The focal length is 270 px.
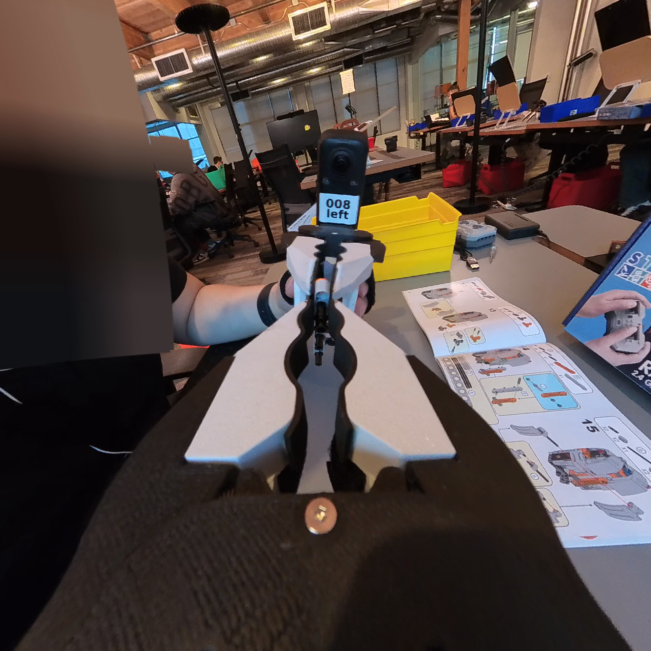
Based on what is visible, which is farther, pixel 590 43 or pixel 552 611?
pixel 590 43

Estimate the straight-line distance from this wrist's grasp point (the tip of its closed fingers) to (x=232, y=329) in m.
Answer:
0.289

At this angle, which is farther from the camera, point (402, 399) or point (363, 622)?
point (402, 399)

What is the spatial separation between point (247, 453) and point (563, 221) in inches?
30.72

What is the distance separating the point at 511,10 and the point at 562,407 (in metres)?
8.094

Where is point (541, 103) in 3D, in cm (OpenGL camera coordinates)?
(219.9, 225.4, -277.4)

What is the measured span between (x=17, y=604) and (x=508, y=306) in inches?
21.50

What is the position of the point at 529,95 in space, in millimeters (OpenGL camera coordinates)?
(2729, 3083, -3654)

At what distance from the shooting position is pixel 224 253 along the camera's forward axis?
364.8 cm

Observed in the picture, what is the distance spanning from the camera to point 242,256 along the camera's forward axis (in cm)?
338.8

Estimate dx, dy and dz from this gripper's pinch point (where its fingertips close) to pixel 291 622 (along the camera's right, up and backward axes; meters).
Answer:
(-0.003, -0.055, 0.114)

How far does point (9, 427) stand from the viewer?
198 mm

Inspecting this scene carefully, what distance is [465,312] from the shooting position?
38.1 cm

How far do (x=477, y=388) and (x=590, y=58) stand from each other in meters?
7.901

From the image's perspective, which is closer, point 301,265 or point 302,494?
point 302,494

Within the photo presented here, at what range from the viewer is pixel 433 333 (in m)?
0.350

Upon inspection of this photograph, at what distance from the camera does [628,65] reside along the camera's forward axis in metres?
1.641

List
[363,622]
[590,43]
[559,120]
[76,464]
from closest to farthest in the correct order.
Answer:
[363,622], [76,464], [559,120], [590,43]

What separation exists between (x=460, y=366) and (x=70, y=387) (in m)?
0.378

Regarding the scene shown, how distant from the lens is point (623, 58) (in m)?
1.644

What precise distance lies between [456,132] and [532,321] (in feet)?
14.334

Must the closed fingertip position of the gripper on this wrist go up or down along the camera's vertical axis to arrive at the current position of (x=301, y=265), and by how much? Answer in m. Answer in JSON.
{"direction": "up", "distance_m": 0.025}

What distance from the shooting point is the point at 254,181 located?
2706 mm

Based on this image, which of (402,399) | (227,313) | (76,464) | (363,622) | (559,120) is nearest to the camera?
(363,622)

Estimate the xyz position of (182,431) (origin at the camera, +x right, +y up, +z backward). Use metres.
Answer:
(-0.037, -0.027, -0.070)

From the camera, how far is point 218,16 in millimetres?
2038

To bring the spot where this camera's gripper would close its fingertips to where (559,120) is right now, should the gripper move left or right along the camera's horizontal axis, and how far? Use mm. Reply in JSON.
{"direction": "right", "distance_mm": 1722}
